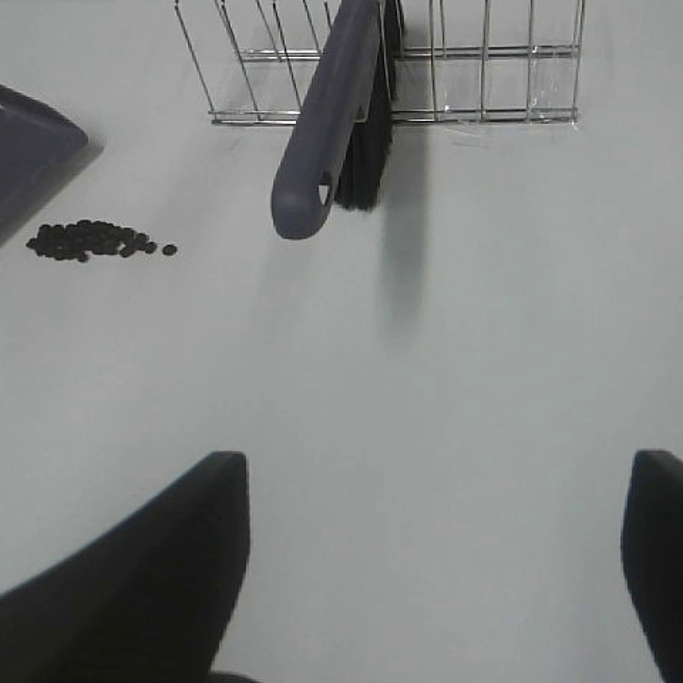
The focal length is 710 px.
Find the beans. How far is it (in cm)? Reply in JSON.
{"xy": [96, 241], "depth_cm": 52.2}
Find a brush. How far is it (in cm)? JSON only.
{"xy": [329, 130], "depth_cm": 38.2}
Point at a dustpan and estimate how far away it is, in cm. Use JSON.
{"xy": [16, 150], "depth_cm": 57.7}
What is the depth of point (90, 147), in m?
0.579
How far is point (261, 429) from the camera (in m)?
0.440
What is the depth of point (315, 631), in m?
0.379
